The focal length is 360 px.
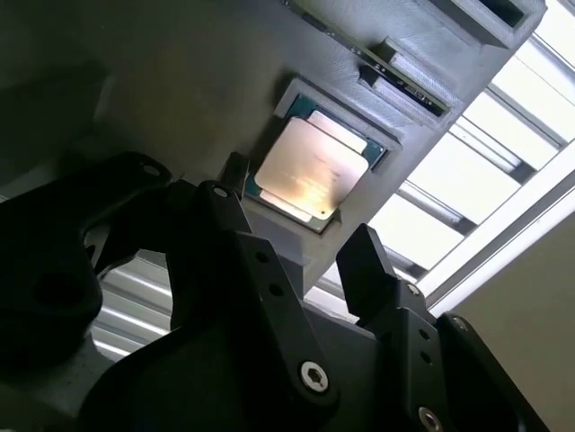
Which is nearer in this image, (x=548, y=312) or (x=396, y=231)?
(x=396, y=231)

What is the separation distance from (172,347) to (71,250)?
27 millimetres

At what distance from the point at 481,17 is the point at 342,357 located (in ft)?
0.395

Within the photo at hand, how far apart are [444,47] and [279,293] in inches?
5.01

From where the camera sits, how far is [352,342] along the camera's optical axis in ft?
0.278

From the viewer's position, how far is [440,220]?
200mm

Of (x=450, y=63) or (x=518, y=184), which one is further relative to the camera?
(x=518, y=184)

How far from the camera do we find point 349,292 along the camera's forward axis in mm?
135

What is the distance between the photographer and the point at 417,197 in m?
0.192

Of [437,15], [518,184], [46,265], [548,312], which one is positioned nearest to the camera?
[46,265]

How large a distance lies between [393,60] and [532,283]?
7.62 inches

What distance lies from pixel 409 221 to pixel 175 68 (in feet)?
0.470

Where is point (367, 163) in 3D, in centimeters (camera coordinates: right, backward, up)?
(3.6, -15.9, 2.3)

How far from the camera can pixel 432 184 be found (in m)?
0.188

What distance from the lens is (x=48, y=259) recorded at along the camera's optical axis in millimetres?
63

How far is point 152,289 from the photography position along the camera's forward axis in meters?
0.231

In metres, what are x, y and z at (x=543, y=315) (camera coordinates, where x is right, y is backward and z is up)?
(0.188, -0.257, -0.073)

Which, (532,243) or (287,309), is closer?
(287,309)

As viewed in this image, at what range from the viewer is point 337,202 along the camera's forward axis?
6.67 inches

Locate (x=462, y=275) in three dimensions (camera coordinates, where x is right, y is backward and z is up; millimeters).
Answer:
(110, -221, -38)

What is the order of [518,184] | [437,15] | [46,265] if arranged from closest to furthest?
[46,265] < [437,15] < [518,184]

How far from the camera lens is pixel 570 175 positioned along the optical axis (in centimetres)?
18.4

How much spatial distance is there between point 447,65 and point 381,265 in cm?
9.0
